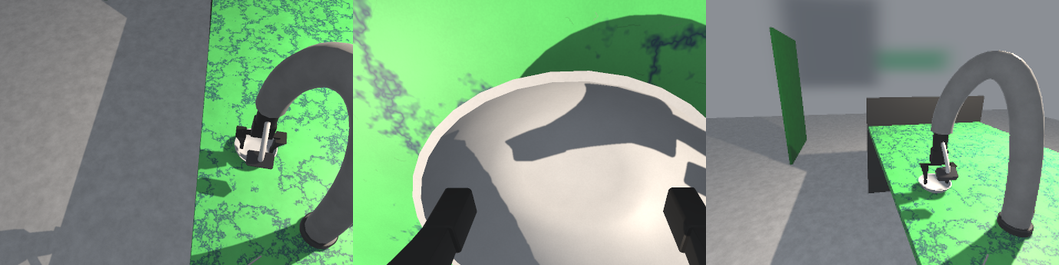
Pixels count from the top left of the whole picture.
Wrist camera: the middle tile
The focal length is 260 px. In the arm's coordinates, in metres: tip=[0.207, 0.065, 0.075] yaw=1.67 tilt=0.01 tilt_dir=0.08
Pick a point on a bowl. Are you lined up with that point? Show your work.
Bowl: pixel (574, 175)
Spot straight below the gripper: (569, 160)
Offset right in the image ~ 0.002 m
Offset up in the image ~ -0.009 m
Image right, in the arm's axes = (cos(yaw), sin(yaw)) = (cos(1.67), sin(1.67)) = (-0.099, 0.995)
Image up, in the arm's axes = (-sin(yaw), cos(yaw)) = (-0.995, -0.099)
Move = offset right * image right + offset up * image up = 0.002 * (-0.099, 0.995) + (-0.009) * (-0.995, -0.099) = (0.009, 0.003) m
New position = tip + move = (0.207, 0.065) + (0.009, 0.003) = (0.216, 0.068) m
Length of the move = sqrt(0.009**2 + 0.003**2) = 0.009 m
Lined up (within 0.02 m)? 0.009 < 0.02, so yes
